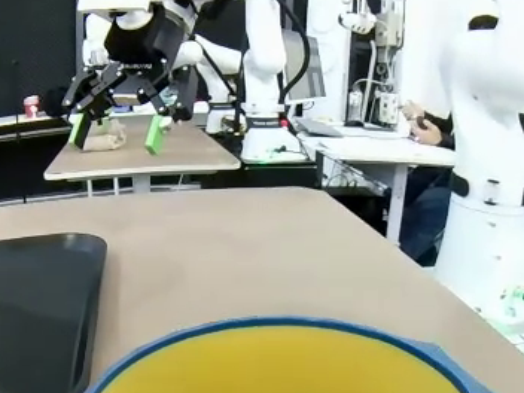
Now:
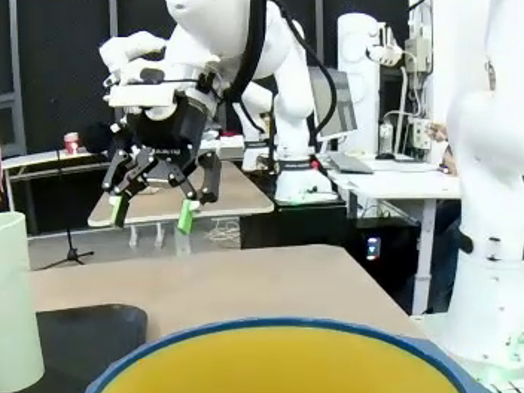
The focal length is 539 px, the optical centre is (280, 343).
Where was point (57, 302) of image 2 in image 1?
[4, 233]
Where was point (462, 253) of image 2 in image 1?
[456, 197]
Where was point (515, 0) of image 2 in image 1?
out of view
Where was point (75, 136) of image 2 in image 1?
[35, 99]
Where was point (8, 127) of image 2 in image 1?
out of view
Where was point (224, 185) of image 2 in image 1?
[187, 141]
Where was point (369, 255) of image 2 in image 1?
hidden
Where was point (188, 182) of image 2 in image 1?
[159, 97]
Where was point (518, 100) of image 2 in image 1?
out of view
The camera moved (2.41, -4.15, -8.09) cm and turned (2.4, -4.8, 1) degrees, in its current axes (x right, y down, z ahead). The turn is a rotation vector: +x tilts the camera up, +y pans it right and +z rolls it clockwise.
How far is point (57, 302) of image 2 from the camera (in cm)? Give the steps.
Same point in image 1: (4, 233)
Lens distortion: too large to triangulate
Depth by eye ≈ 68.1 cm
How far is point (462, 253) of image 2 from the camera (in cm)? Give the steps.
Same point in image 1: (456, 197)
Lens distortion: too large to triangulate
Depth by eye ≈ 74.3 cm
